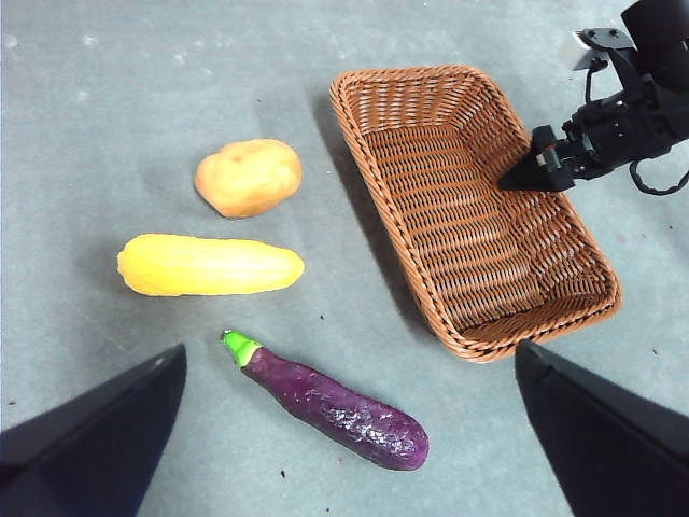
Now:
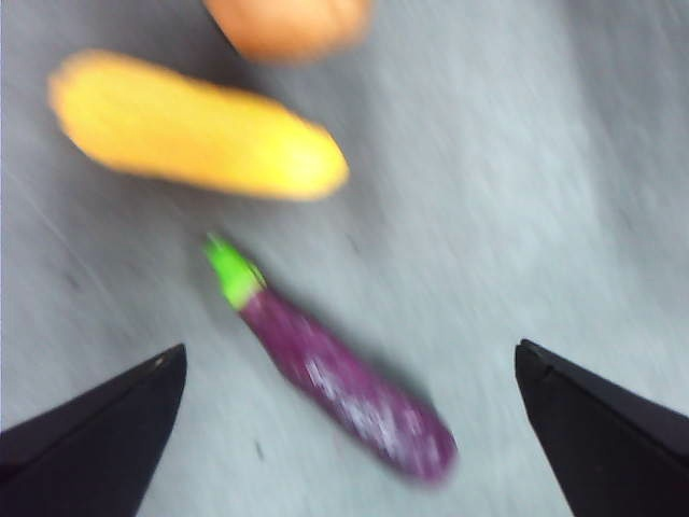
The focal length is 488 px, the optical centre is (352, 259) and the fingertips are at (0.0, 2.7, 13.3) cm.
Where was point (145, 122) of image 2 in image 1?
[176, 264]
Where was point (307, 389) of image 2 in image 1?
[309, 413]
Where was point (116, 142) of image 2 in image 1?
[157, 281]
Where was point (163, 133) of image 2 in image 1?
[187, 267]
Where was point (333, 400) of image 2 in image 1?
[329, 415]
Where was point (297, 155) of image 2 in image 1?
[272, 264]
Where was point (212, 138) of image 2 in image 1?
[219, 264]
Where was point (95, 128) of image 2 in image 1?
[145, 273]
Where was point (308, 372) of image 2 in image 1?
[307, 400]
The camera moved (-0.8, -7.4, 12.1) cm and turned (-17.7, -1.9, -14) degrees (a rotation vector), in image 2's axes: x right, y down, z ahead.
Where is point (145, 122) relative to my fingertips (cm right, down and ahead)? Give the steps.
In image 1: (176, 264)
Lens distortion: small
With the camera's turn undone = (176, 264) rotated by (17.7, 1.9, 14) degrees = (207, 67)
Shift in x = 207 - 145 = 62 px
Pixels from centre = 207 - 352 = -145 px
Depth = (focal length * move right - pixels from centre * move ahead) / shift = (488 * (-0.8) - (-145) * 12.1) / 62 = (-390.4 - (-1754.5)) / 62 = 1364.1 / 62 = 22.0 cm
Right of the camera = (x - centre x) * depth / focal length = (145 - 352) * 22.0 / 488 = -9.3 cm
Down from the camera = (y - centre y) * depth / focal length = (122 - 259) * 22.0 / 488 = -6.2 cm
From the fingertips = (right, down, depth) - fingertips = (-9.3, -6.2, 22.0) - (0.0, 2.7, 13.3) = (-9.3, -8.9, 8.7) cm
Between the fingers? no
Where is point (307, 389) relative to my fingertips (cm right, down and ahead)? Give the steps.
In image 1: (309, 413)
Lens distortion: small
With the camera's turn undone = (309, 413) rotated by (17.7, 1.9, 14) degrees = (310, 246)
Shift in y = 246 - 389 = -143 px
Pixels from centre = 246 - 259 = -13 px
Depth = (focal length * move down - pixels from centre * move ahead) / shift = (488 * (-7.4) - (-13) * 12.1) / (-143) = (-3611.2 - (-157.3)) / (-143) = -3453.9 / (-143) = 24.2 cm
Right of the camera = (x - centre x) * depth / focal length = (307 - 352) * 24.2 / 488 = -2.2 cm
Down from the camera = (y - centre y) * depth / focal length = (389 - 259) * 24.2 / 488 = 6.4 cm
From the fingertips = (right, down, depth) - fingertips = (-2.2, 6.4, 24.2) - (0.0, 2.7, 13.3) = (-2.2, 3.7, 10.9) cm
Between the fingers? no
